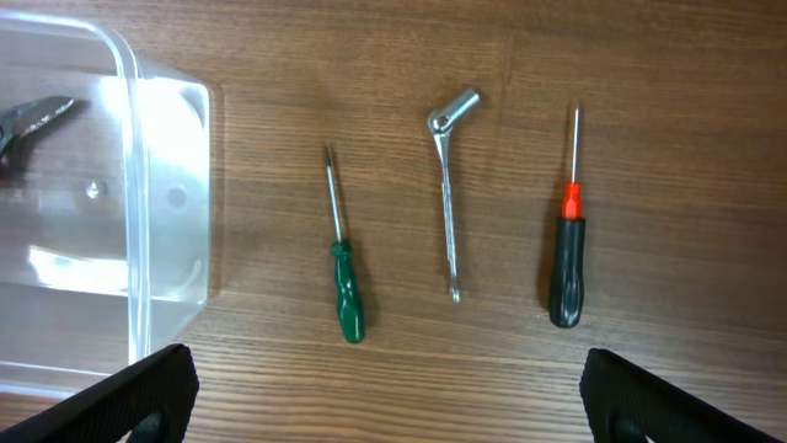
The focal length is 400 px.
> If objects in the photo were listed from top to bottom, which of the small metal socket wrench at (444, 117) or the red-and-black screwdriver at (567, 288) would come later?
the red-and-black screwdriver
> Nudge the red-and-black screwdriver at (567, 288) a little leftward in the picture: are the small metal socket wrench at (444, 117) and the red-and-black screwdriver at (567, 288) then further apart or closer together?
closer together
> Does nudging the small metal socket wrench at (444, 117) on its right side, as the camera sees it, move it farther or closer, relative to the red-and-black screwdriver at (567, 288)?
farther
